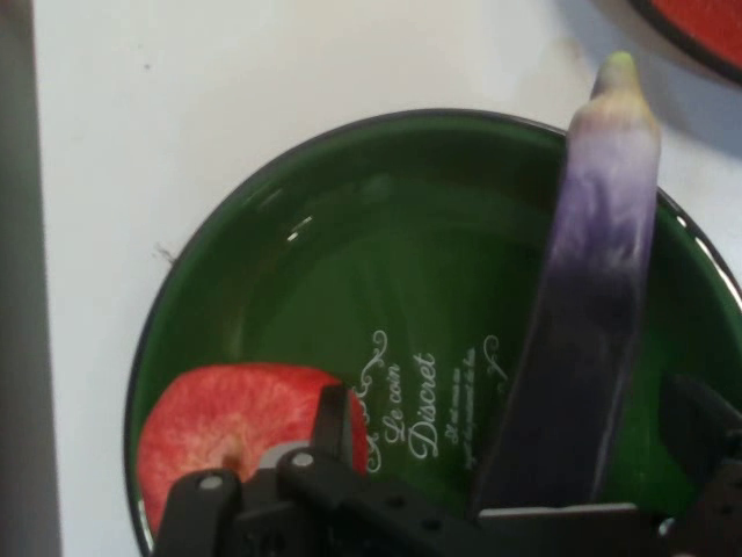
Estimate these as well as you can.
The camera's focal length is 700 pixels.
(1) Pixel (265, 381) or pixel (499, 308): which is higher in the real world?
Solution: pixel (265, 381)
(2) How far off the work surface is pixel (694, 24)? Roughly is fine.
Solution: ~3 cm
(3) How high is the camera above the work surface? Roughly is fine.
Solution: ~27 cm
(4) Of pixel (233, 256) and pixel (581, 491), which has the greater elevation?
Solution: pixel (581, 491)
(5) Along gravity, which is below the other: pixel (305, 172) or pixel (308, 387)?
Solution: pixel (305, 172)
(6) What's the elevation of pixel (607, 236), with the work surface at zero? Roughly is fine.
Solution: ~6 cm
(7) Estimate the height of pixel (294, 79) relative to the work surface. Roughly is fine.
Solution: ~0 cm
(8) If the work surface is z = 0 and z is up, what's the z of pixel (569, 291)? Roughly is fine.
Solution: ~5 cm
